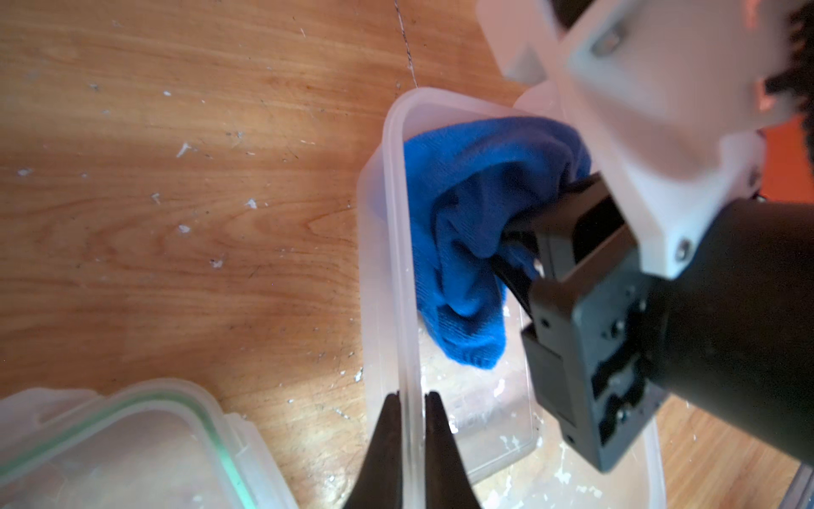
Prompt: Tell me the horizontal and vertical moves to align the end effector with the blue cloth at (466, 220). I need it in centimetres.
Response: 2.5 cm right, then 3.9 cm up.

Prompt: Can you tell how far the blue cloth at (466, 220) is from the camera in centimetres?
Response: 12.9 cm.

